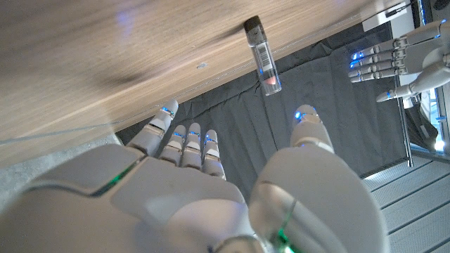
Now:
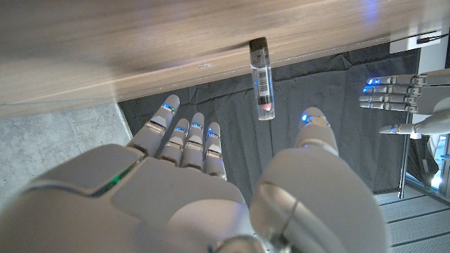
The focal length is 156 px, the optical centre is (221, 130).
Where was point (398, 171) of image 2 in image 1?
[401, 140]
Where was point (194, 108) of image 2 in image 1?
[192, 121]
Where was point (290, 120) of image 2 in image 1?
[287, 114]
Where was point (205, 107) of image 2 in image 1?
[202, 118]
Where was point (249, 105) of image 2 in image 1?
[246, 109]
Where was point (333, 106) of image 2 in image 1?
[324, 91]
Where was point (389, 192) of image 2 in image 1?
[398, 163]
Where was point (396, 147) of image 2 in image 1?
[393, 117]
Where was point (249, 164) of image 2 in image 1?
[256, 167]
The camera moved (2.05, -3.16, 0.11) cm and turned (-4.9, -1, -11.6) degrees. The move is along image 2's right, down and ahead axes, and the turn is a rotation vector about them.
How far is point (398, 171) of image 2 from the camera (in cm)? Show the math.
Same point in image 1: (401, 140)
Lens distortion: small
Without the rotation = (401, 140) rotated by (4.9, 1, 11.6) degrees = (401, 163)
Shift in y = 163 − 171 = -8 px, too small to triangulate
Depth ≈ 96.0 cm
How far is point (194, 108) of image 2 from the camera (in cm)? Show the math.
Same point in image 1: (192, 121)
Lens distortion: small
Without the rotation = (192, 121) rotated by (4.9, 1, 11.6) degrees = (198, 102)
Shift in y = 102 − 108 = -6 px, too small to triangulate
Depth ≈ 82.3 cm
